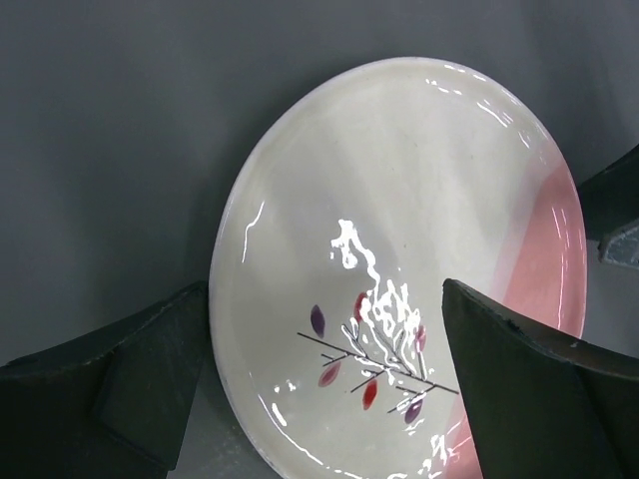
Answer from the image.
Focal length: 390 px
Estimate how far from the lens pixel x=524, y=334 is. 3.6 in
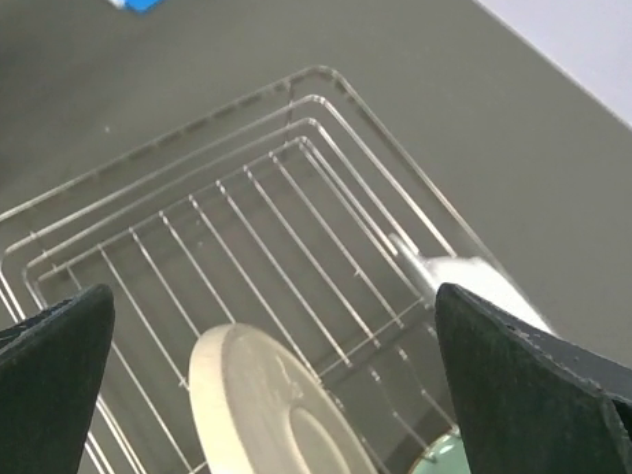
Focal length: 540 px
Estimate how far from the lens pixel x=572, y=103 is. 26.2 in
